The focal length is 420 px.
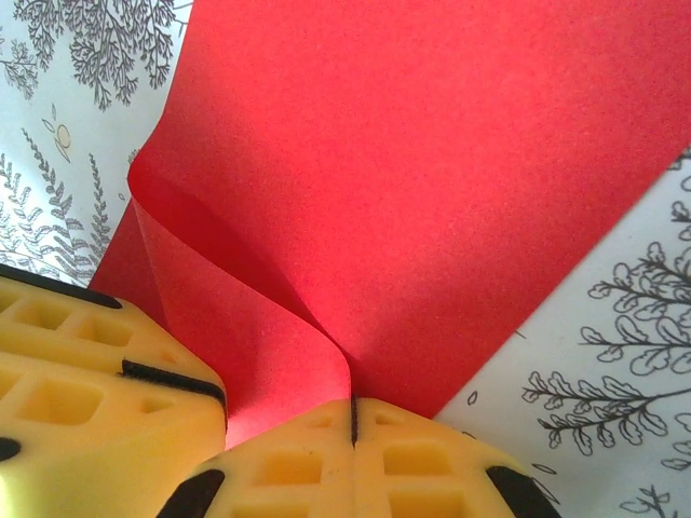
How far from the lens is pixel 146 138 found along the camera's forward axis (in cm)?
11.3

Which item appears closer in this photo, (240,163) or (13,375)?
(13,375)

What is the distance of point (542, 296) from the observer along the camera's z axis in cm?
6.8

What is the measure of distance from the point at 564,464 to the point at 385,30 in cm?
8.1

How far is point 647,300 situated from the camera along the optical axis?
2.38 inches

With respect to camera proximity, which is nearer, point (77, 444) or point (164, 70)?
point (77, 444)

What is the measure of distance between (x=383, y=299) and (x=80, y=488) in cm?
5.8

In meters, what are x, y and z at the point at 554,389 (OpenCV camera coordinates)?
(0.035, 0.022, 0.070)

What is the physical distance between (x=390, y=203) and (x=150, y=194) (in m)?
0.071

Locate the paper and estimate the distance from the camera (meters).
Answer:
(432,194), 0.074 meters

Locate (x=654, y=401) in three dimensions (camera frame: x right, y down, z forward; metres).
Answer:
(0.046, 0.022, 0.063)

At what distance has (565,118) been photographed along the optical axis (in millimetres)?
61

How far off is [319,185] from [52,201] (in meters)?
0.119

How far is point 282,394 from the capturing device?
10.2cm

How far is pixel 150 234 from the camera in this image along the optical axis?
11.5cm

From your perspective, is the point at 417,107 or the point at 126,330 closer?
the point at 417,107

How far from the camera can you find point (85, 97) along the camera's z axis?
0.124m

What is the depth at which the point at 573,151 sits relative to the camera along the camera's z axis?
0.200ft
